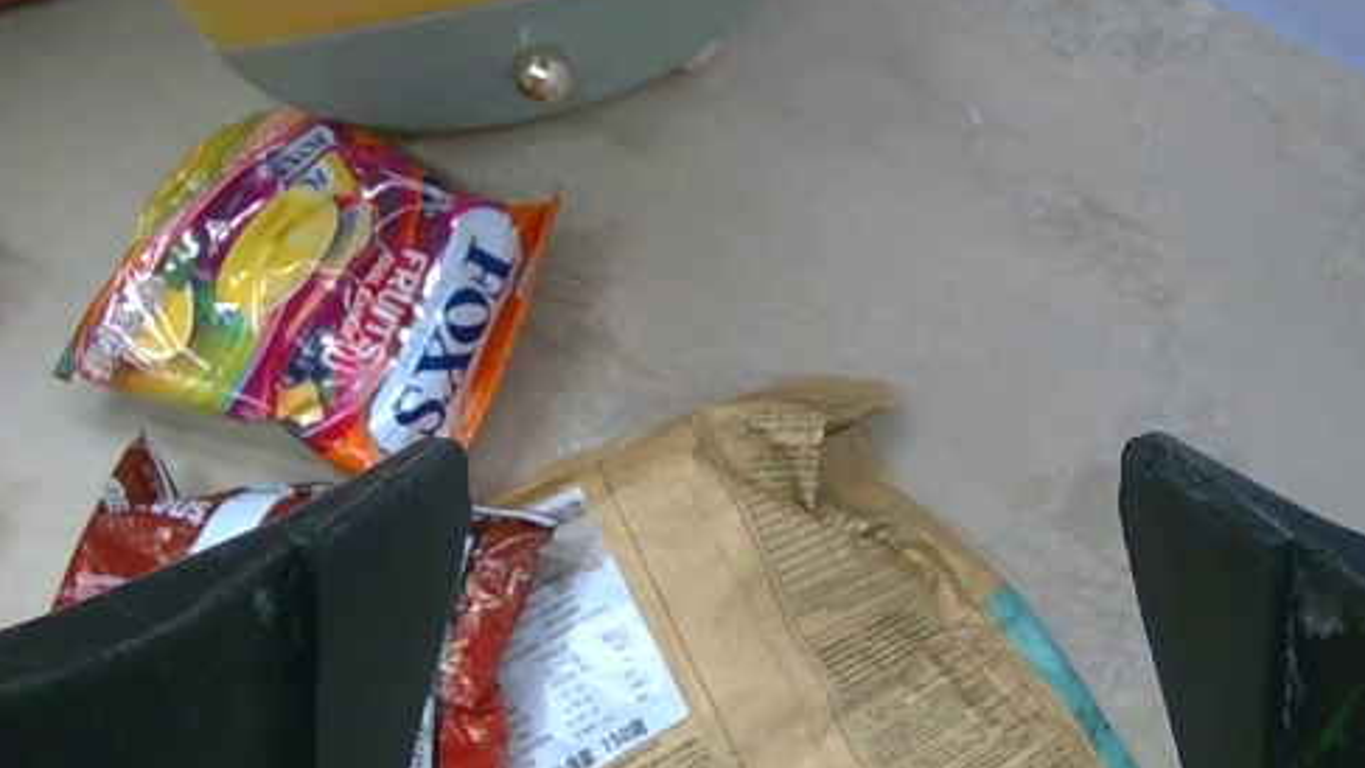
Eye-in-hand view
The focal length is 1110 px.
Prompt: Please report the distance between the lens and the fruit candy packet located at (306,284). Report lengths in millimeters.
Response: Around 396 mm.

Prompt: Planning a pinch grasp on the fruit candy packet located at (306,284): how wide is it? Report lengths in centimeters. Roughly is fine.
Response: I'd say 14 cm.

